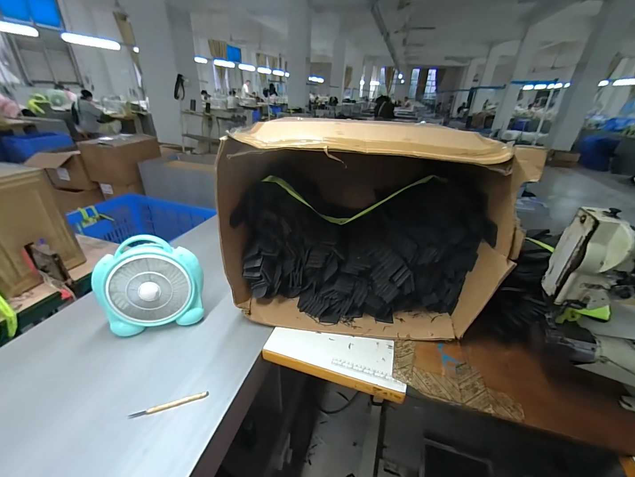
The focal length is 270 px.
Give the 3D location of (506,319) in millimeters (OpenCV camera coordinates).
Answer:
(453, 193, 652)

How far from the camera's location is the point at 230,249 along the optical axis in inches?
27.05

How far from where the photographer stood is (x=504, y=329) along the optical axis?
656 mm

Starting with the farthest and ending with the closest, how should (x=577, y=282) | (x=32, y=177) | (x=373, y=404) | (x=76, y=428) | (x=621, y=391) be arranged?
(x=373, y=404) > (x=32, y=177) > (x=621, y=391) > (x=76, y=428) > (x=577, y=282)

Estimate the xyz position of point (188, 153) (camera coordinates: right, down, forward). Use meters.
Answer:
(-1.194, -0.786, 2.519)

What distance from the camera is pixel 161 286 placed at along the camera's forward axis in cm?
67.9

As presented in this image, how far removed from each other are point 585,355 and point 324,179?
858 mm

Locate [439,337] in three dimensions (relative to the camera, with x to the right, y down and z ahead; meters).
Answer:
(0.311, 0.252, 0.695)

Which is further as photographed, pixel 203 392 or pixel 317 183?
pixel 317 183

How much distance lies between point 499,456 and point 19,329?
168.9cm

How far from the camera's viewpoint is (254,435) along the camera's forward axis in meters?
0.899

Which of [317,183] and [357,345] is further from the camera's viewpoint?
[317,183]

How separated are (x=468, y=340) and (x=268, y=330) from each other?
520mm

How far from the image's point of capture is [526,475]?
979mm

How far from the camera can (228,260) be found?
26.81 inches

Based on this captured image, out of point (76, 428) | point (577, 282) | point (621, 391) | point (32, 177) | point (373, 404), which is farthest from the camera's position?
point (373, 404)

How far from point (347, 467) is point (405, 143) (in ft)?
3.954

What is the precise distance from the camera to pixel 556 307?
1.777ft

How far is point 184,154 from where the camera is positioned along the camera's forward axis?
2506 mm

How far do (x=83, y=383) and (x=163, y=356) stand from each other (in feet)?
0.507

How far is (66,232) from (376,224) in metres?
1.000

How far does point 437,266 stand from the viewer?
72.7cm

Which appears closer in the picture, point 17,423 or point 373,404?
point 17,423
